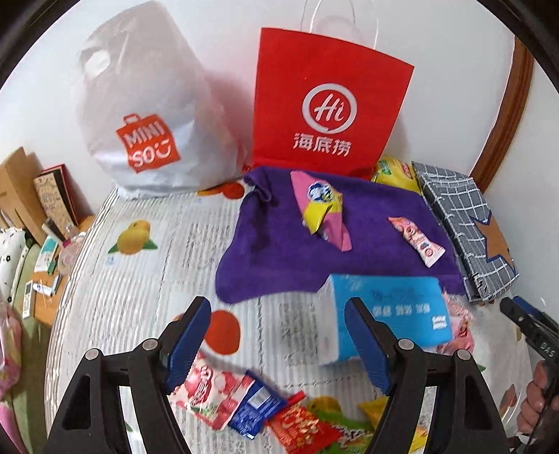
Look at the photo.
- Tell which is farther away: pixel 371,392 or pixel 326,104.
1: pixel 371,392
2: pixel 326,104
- 2: pixel 326,104
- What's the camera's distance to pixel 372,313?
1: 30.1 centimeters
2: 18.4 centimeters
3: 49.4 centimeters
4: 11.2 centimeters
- 2: 18.4 centimeters
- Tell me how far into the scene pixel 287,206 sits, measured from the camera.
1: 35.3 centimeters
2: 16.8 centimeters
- 1: 35.3 centimeters
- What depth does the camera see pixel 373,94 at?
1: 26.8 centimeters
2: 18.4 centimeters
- 1: 26.8 centimeters
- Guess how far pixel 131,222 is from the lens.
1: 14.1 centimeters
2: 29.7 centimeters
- 2: 29.7 centimeters
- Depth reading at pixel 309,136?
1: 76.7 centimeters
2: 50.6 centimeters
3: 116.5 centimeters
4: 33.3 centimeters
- 4: 33.3 centimeters
